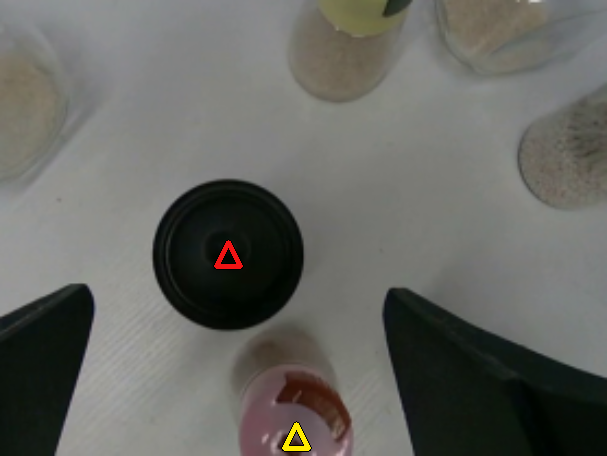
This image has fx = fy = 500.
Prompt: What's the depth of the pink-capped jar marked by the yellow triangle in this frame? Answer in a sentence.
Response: I'd estimate 19.3 cm.

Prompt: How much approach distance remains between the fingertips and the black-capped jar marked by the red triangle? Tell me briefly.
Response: 3.6 cm more.

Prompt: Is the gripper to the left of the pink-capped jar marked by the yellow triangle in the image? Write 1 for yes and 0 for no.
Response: 1

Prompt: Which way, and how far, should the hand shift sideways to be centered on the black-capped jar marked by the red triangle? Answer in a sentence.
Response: It's 0.5 cm to the left.

